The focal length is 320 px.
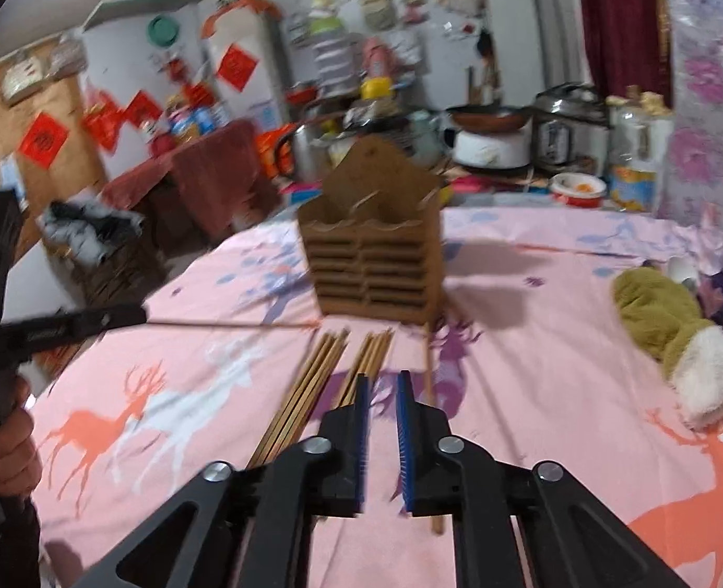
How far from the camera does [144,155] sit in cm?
204.3

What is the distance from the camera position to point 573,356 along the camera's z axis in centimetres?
25.1

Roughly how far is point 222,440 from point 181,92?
3.191m

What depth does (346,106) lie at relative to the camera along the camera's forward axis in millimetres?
1985

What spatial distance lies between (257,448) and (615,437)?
0.293 m

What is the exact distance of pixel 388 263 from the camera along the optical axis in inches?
12.60

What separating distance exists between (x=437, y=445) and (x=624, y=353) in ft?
0.952

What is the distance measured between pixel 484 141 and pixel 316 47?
1711 millimetres

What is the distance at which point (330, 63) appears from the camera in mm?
1774

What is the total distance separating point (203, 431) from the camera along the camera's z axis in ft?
0.858

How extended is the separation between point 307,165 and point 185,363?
0.888 meters

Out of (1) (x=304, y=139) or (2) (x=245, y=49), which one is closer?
(1) (x=304, y=139)

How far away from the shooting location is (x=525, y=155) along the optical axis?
2.491 feet

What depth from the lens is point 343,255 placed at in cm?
33.7

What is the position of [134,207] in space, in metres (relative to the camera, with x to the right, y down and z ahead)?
(-1.477, -0.566, 1.649)

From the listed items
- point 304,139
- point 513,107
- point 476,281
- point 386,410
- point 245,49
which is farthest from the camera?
point 245,49

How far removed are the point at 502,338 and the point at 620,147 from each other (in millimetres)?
565

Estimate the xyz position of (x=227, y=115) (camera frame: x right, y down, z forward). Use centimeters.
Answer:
(-92.0, -119.8, 179.2)

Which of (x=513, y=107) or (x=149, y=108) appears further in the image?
(x=149, y=108)

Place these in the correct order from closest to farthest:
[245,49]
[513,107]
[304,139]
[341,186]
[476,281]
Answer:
1. [341,186]
2. [476,281]
3. [513,107]
4. [304,139]
5. [245,49]

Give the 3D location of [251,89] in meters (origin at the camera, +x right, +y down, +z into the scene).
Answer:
(-0.885, -1.606, 2.048)

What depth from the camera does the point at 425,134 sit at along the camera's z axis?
33.21 inches

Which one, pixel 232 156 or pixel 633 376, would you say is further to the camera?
pixel 232 156
